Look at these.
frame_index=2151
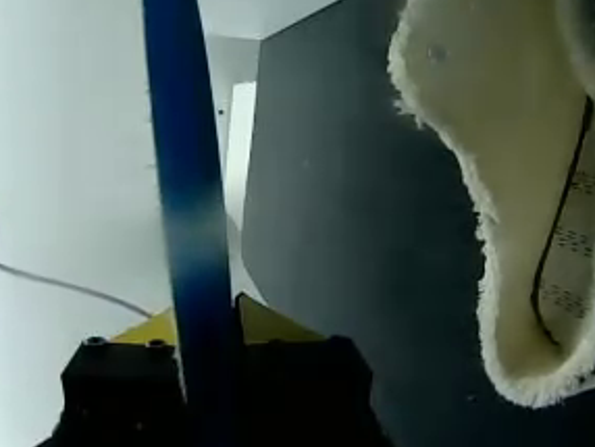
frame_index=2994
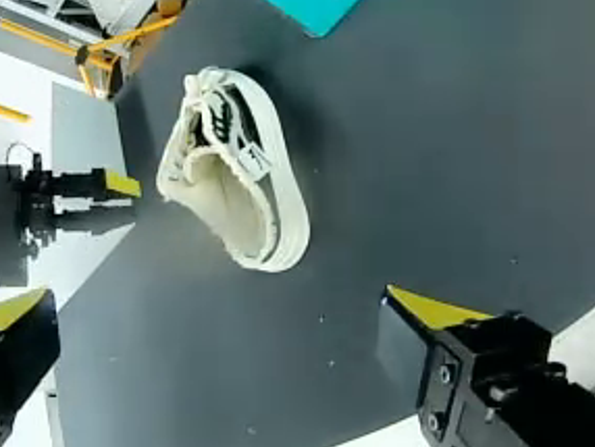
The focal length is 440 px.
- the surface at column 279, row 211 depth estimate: 40.4cm
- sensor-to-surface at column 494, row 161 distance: 31.8cm
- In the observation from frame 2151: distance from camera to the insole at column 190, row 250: 7.5cm
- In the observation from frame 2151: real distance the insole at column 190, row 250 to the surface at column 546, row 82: 12.9cm
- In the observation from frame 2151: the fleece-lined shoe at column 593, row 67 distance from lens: 6.3cm
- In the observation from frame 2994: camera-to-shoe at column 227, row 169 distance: 41.3cm
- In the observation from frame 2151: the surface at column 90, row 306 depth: 145.3cm
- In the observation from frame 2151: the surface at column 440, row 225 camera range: 26.7cm
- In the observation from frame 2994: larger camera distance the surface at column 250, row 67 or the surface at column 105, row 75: the surface at column 105, row 75
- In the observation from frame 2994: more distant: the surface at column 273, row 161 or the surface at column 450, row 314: the surface at column 273, row 161
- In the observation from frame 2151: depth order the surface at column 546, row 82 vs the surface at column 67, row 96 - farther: the surface at column 67, row 96
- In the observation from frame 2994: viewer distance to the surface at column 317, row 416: 38.0cm
